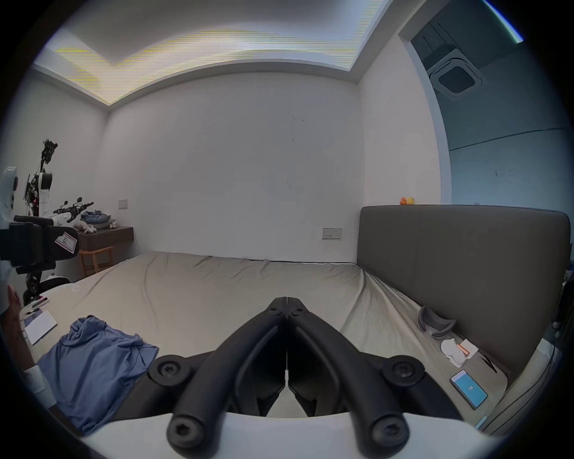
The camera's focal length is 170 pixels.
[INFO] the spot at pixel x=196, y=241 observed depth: 1.38 metres
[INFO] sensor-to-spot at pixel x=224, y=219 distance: 1.38 metres
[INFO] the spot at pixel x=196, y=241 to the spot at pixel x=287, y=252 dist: 0.82 metres
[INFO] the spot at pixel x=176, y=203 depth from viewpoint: 1.33 metres
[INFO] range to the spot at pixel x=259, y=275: 1.10 metres
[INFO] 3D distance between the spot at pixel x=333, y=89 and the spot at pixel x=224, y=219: 1.66 metres
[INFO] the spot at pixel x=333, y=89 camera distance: 1.30 metres
